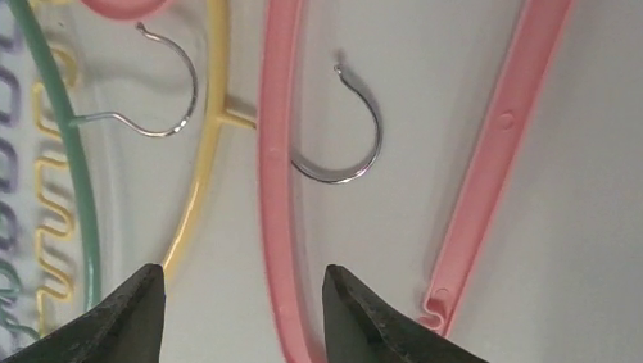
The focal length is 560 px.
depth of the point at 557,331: 24.8 centimeters.
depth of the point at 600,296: 23.8 centimeters.
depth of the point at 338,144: 25.7 centimeters.
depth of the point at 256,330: 30.5 centimeters.
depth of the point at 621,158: 22.1 centimeters.
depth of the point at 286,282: 27.8 centimeters.
